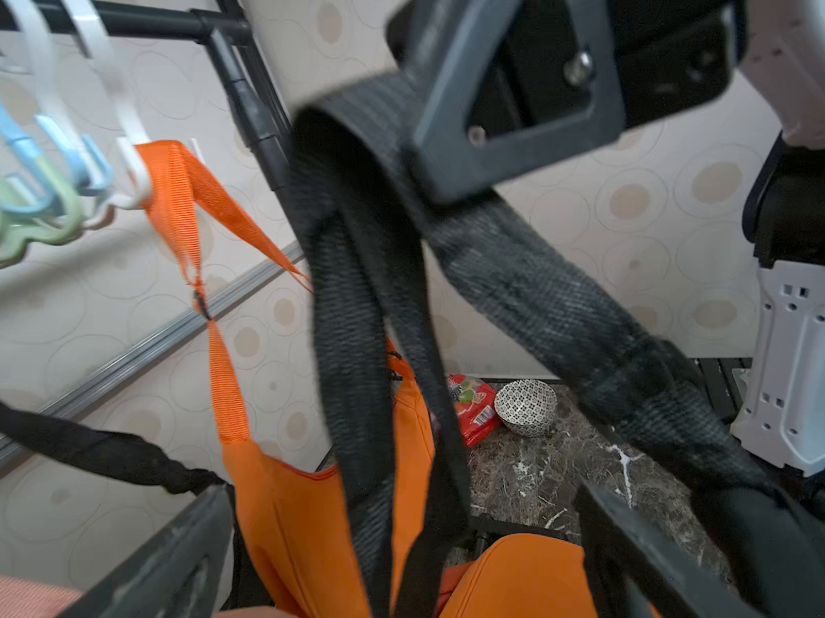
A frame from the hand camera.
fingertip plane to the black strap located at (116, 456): 0.122 metres.
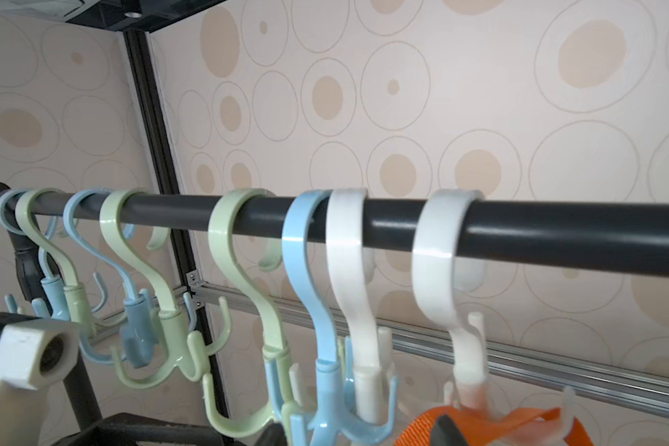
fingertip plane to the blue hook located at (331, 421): 0.044 metres.
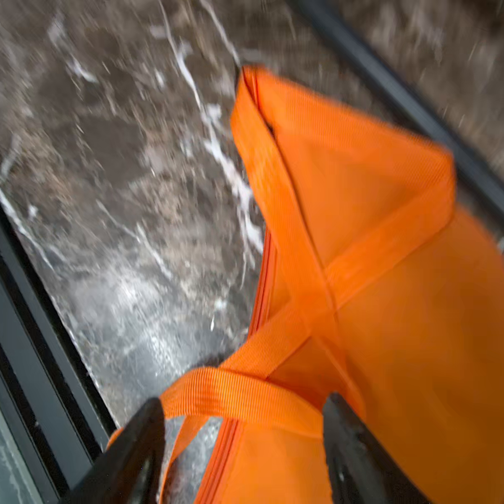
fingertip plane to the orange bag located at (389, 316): 0.086 metres.
